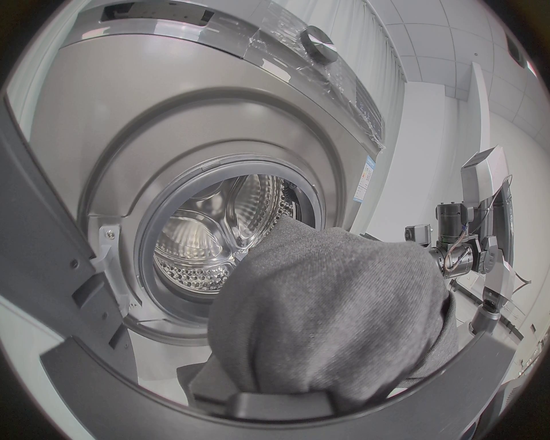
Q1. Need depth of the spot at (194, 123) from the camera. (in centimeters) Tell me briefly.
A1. Roughly 11.4 cm from the viewpoint.

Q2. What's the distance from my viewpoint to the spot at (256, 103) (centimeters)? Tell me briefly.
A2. 13.4 cm from the camera.

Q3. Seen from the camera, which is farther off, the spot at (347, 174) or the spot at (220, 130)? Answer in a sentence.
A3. The spot at (347, 174) is further.

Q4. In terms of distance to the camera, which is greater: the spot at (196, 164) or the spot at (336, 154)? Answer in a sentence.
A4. I think the spot at (336, 154).

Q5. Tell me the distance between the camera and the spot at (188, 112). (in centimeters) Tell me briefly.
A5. 10.6 cm.

